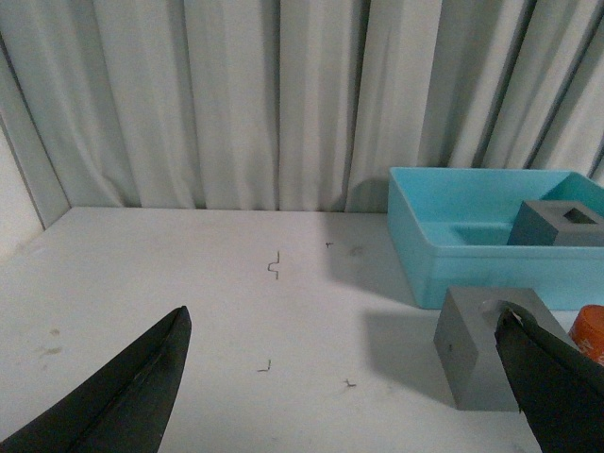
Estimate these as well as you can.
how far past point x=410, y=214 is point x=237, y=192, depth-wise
That's about 17.5cm.
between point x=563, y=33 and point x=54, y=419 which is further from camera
Point x=563, y=33 is farther.
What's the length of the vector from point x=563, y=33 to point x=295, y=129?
About 39.4cm.
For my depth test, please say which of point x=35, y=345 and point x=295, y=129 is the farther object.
Point x=295, y=129 lies farther out.
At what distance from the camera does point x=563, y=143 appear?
Roughly 61.1cm from the viewpoint.
